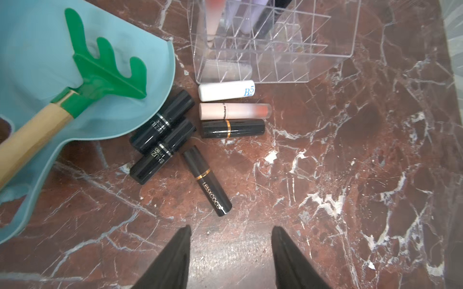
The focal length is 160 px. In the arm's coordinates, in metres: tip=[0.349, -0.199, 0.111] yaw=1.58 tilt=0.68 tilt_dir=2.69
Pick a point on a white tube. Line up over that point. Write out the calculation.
White tube: at (226, 90)
Going straight down, the gripper lands at: (202, 200)
Offset right in the picture ≈ 0.023 m
Offset up in the picture ≈ 0.121 m
Picture right, in the arm's axes = (cos(yaw), sin(yaw)) = (cos(1.58), sin(1.58)) = (-0.009, 1.000)
Picture up, in the arm's axes = (-sin(yaw), cos(yaw)) = (-1.000, -0.009)
Move = offset right · picture right + offset up · picture up = 0.023 · (-0.009, 1.000) + 0.121 · (-1.000, -0.009) = (-0.121, 0.022) m
Goal = tip + move = (0.349, -0.199) + (-0.121, 0.022) = (0.228, -0.177) m
Length of the move = √((-0.121)² + 0.022²) = 0.123 m
Already lined up (within 0.02 m)? 0.123 ≥ 0.02, so no
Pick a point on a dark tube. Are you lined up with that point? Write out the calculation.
Dark tube: at (207, 181)
Going straight down, the gripper lands at: (202, 200)
Offset right in the picture ≈ 0.002 m
Offset up in the picture ≈ 0.022 m
Picture right, in the arm's axes = (cos(yaw), sin(yaw)) = (cos(1.58), sin(1.58)) = (-0.009, 1.000)
Picture up, in the arm's axes = (-sin(yaw), cos(yaw)) = (-1.000, -0.009)
Move = offset right · picture right + offset up · picture up = 0.002 · (-0.009, 1.000) + 0.022 · (-1.000, -0.009) = (-0.022, 0.002) m
Goal = tip + move = (0.349, -0.199) + (-0.022, 0.002) = (0.327, -0.197) m
Length of the move = √((-0.022)² + 0.002²) = 0.022 m
Lined up (within 0.02 m)? 0.022 ≥ 0.02, so no
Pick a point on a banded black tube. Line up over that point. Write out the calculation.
Banded black tube: at (233, 128)
Going straight down, the gripper lands at: (202, 200)
Offset right in the picture ≈ 0.031 m
Offset up in the picture ≈ 0.078 m
Picture right, in the arm's axes = (cos(yaw), sin(yaw)) = (cos(1.58), sin(1.58)) = (-0.009, 1.000)
Picture up, in the arm's axes = (-sin(yaw), cos(yaw)) = (-1.000, -0.009)
Move = offset right · picture right + offset up · picture up = 0.031 · (-0.009, 1.000) + 0.078 · (-1.000, -0.009) = (-0.078, 0.030) m
Goal = tip + move = (0.349, -0.199) + (-0.078, 0.030) = (0.271, -0.169) m
Length of the move = √((-0.078)² + 0.030²) = 0.084 m
Already lined up (within 0.02 m)? 0.084 ≥ 0.02, so no
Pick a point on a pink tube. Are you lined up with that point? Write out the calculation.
Pink tube: at (235, 111)
Going straight down, the gripper lands at: (202, 200)
Offset right in the picture ≈ 0.034 m
Offset up in the picture ≈ 0.098 m
Picture right, in the arm's axes = (cos(yaw), sin(yaw)) = (cos(1.58), sin(1.58)) = (-0.009, 1.000)
Picture up, in the arm's axes = (-sin(yaw), cos(yaw)) = (-1.000, -0.009)
Move = offset right · picture right + offset up · picture up = 0.034 · (-0.009, 1.000) + 0.098 · (-1.000, -0.009) = (-0.098, 0.033) m
Goal = tip + move = (0.349, -0.199) + (-0.098, 0.033) = (0.251, -0.166) m
Length of the move = √((-0.098)² + 0.033²) = 0.103 m
Lined up (within 0.02 m)? 0.103 ≥ 0.02, so no
